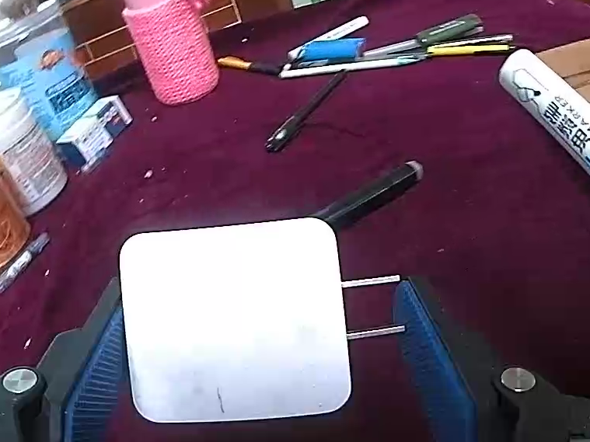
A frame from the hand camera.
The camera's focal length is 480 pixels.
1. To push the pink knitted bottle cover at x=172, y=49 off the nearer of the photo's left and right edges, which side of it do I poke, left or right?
right
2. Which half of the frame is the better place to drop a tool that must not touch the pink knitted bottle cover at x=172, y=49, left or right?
right
